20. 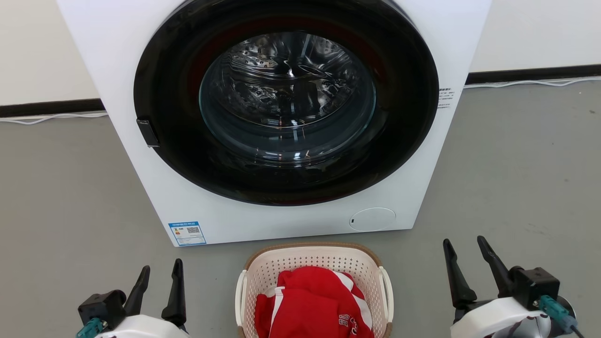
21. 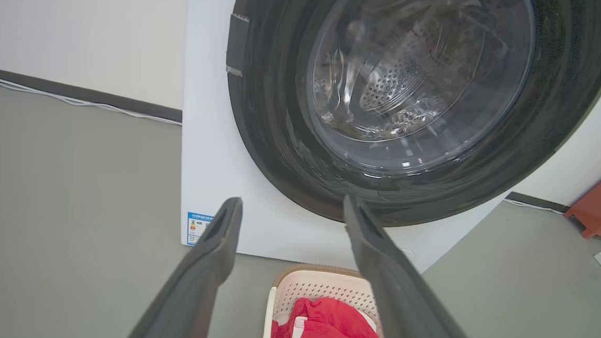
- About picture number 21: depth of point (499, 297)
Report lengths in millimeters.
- Its depth is about 724mm.
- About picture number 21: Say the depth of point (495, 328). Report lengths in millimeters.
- Close to 642mm.
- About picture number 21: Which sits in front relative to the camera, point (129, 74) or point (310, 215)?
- It's point (310, 215).
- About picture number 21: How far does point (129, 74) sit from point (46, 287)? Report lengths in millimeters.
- It's about 743mm.
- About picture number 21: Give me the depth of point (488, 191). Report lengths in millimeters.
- 424mm, roughly.
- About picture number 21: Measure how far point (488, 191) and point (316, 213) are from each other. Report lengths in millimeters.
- It's about 294mm.
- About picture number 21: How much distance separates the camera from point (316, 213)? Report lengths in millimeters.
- Looks like 464mm.
